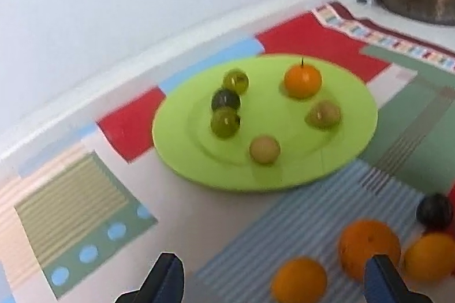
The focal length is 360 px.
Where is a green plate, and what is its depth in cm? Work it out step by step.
Position in the image: (186, 143)
Endpoints: (153, 142), (376, 105)
Apparent size = √((376 − 153)² + (142 − 105)²) = 226 px
Actual size ≈ 21.8 cm
Depth = focal length × actual size ÷ apparent size = 360 × 21.8 ÷ 226 = 34.7 cm
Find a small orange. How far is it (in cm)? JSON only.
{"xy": [362, 240], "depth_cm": 21.1}
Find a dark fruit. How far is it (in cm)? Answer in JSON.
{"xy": [436, 211], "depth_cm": 23.7}
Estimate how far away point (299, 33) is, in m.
0.497
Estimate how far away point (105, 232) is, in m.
0.271
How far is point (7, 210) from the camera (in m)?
0.287
